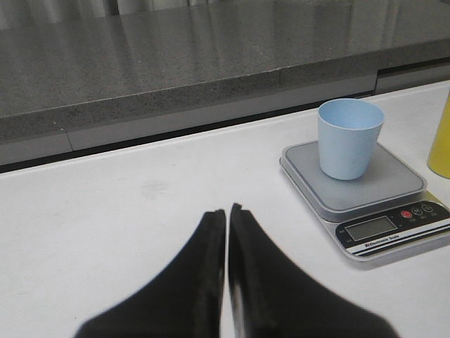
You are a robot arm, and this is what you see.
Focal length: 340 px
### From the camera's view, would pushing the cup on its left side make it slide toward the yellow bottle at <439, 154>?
yes

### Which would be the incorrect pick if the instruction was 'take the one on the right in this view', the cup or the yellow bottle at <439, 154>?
the cup

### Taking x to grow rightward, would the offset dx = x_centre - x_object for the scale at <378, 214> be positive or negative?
negative

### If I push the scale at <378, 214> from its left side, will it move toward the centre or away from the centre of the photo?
away from the centre

